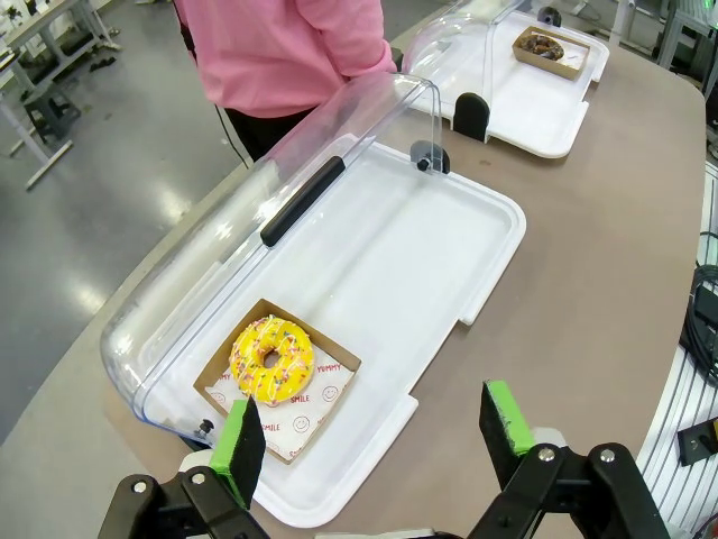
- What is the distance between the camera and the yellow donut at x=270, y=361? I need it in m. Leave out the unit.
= 0.423
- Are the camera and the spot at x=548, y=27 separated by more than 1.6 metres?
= no
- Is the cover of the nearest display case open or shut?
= It is open, with the cover swung back from the tray.
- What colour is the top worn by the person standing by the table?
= Pink
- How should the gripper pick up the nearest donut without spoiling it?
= Grip it gently by its sides so the soft ring isn't squashed and the icing isn't smeared.
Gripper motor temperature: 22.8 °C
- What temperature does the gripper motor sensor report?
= 22.8 °C
